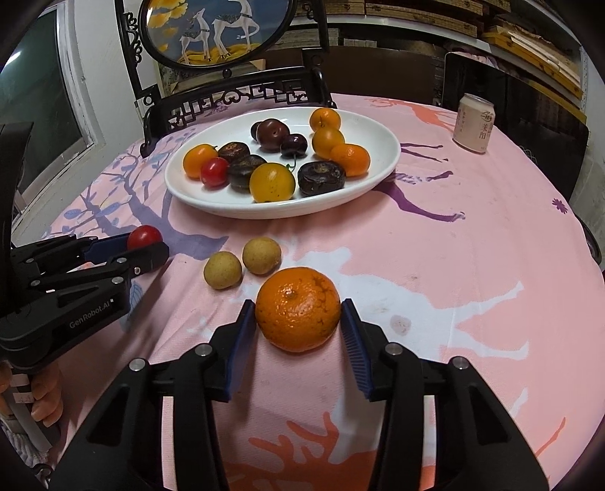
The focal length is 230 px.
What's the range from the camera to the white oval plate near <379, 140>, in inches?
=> 9.4 in
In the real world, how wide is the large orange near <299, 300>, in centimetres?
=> 4.2 cm
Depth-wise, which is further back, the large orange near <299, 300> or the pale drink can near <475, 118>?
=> The pale drink can
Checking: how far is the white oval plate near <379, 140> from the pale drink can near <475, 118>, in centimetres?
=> 18.6 cm
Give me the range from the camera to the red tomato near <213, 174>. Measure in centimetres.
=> 20.5 cm
